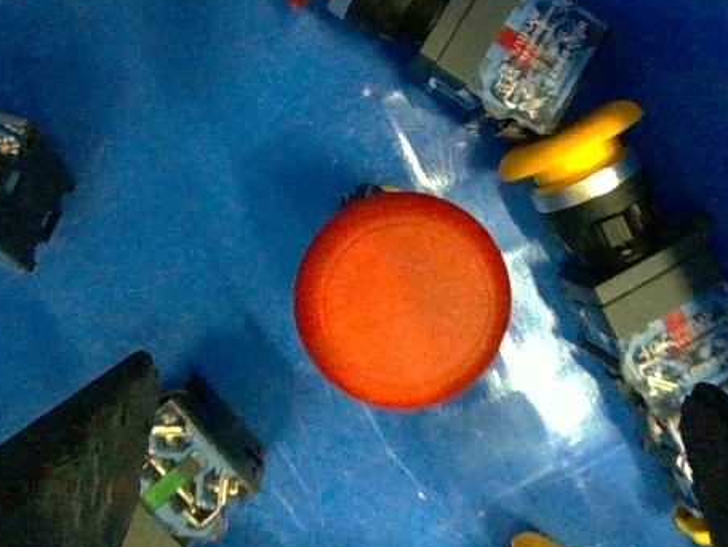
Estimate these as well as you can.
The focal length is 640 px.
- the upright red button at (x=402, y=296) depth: 10.5 cm
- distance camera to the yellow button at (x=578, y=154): 14.7 cm
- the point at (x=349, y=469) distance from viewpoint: 18.4 cm
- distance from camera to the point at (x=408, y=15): 14.9 cm
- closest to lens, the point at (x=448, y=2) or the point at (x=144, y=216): The point at (x=448, y=2)
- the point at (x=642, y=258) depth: 15.5 cm
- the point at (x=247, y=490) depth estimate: 16.0 cm
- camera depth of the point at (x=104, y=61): 17.1 cm
